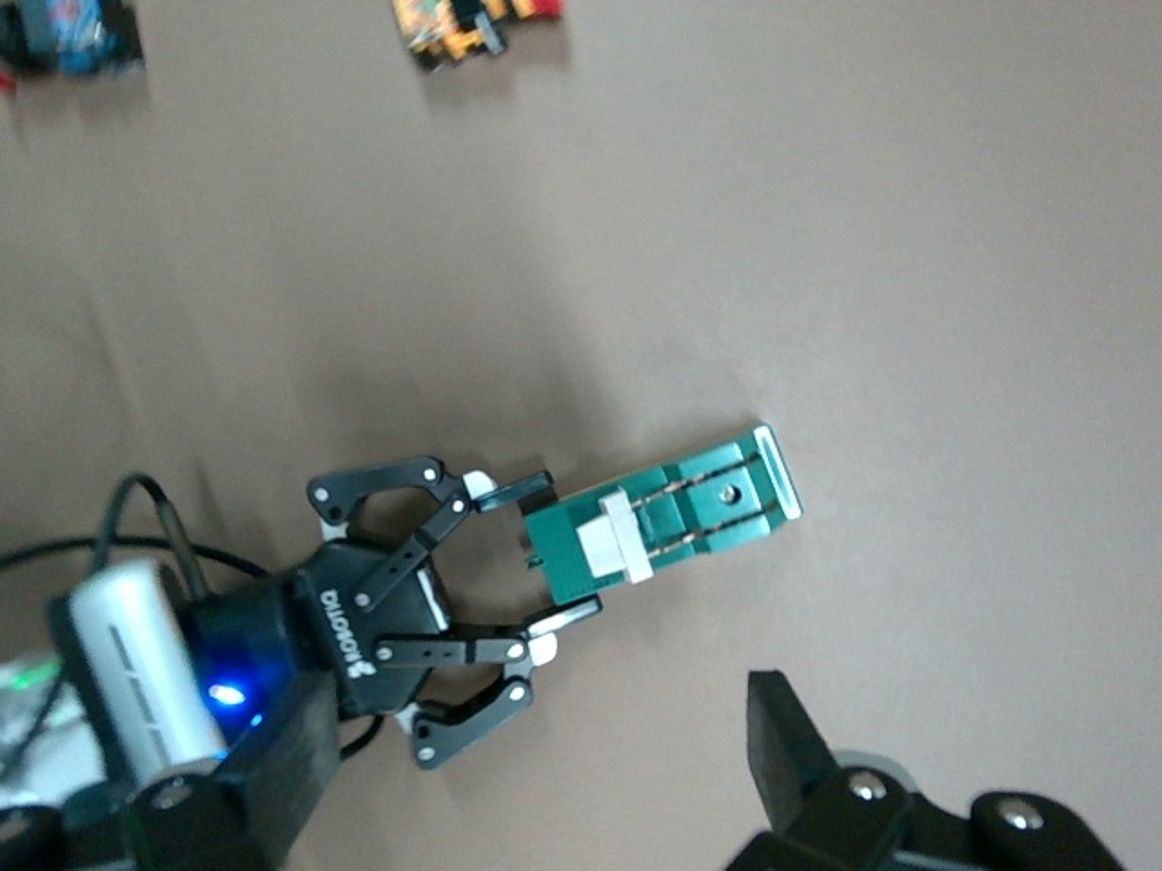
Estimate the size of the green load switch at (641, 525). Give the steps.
Physical size ≈ 12.1 cm
Edges: (530, 566), (786, 472)
Apparent size = √((786 − 530)² + (566 − 472)²) = 273 px
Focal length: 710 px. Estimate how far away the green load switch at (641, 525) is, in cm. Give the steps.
Distance = focal length × physical size / apparent size = 710 × 12.1 / 273 = 31.5 cm
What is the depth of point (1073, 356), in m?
0.322
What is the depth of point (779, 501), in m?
0.300
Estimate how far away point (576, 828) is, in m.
0.350
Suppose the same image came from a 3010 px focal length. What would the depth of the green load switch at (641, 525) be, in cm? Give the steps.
Distance = focal length × physical size / apparent size = 3010 × 12.1 / 273 = 133.4 cm
